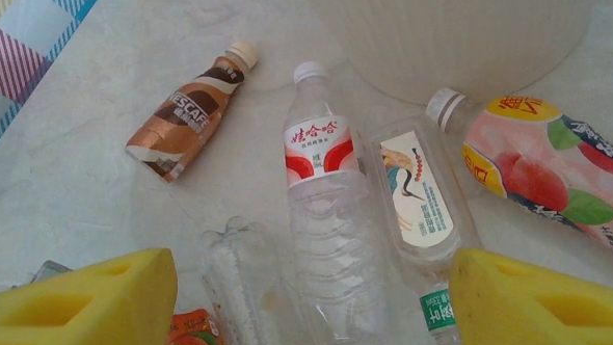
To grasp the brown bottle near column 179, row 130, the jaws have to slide left.
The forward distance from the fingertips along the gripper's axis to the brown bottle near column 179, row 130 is 11 inches.
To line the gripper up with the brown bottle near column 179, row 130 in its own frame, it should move 5 inches to the left and 4 inches down.
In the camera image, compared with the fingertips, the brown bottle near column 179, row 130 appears higher.
